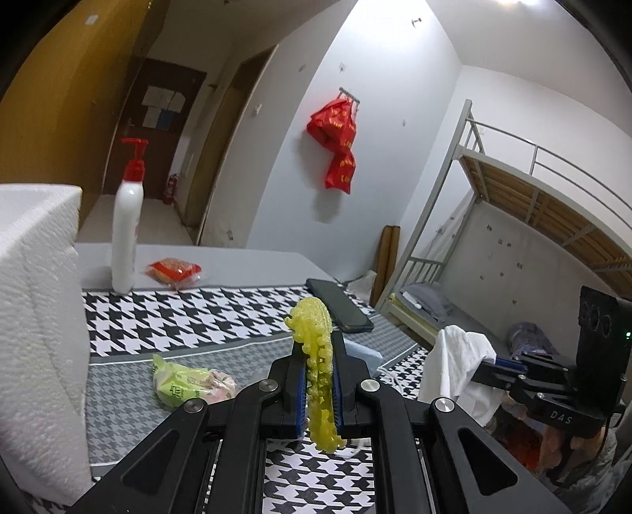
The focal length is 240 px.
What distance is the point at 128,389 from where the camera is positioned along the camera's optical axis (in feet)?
0.507

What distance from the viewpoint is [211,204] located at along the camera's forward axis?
1908mm

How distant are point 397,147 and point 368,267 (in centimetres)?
122.8

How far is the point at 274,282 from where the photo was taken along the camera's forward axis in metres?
0.475

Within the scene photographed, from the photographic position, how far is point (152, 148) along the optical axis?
2.539m

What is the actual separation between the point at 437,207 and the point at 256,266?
2.187 meters

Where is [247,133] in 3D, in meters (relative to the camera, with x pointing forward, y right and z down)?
(1.529, -0.524, -1.050)

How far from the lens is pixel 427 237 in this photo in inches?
87.71

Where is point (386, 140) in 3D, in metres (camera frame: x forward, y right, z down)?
(1.680, 0.545, -1.073)

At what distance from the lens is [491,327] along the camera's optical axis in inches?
69.32

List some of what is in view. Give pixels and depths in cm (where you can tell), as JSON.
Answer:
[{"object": "yellow foam net", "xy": [316, 356]}, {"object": "worktop", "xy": [190, 312], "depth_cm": 29.4}]

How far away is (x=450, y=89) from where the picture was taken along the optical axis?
1789 millimetres

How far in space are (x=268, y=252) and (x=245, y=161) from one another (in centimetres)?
122.4

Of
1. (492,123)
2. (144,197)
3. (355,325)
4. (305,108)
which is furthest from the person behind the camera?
(144,197)

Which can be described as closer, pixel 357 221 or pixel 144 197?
pixel 357 221

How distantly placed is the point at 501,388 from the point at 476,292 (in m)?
2.179

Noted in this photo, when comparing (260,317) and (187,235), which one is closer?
(260,317)

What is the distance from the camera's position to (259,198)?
134.8cm
